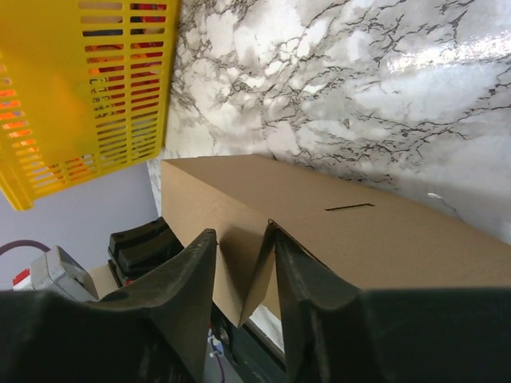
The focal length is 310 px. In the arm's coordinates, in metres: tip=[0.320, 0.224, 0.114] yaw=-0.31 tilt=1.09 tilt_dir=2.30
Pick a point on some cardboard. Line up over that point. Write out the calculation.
Cardboard: pixel (380, 239)
Going straight down, the gripper lands at: (244, 234)
Offset right in the image ≈ 0.047 m
Offset up in the image ≈ 0.010 m
Image right, in the arm's axes = (cos(yaw), sin(yaw)) = (cos(-0.31), sin(-0.31)) = (0.952, -0.305)
Image up, in the arm's axes = (-sin(yaw), cos(yaw)) = (0.305, 0.952)
Move = offset right · image right + offset up · image up = 0.047 · (0.952, -0.305) + 0.010 · (0.305, 0.952) = (0.048, -0.005) m
Goal = tip + move = (0.320, 0.224) + (0.048, -0.005) = (0.368, 0.219) m
Length of the move = √(0.048² + (-0.005)²) = 0.048 m
Lined up before the move (within 0.02 m)? 0.048 ≥ 0.02, so no
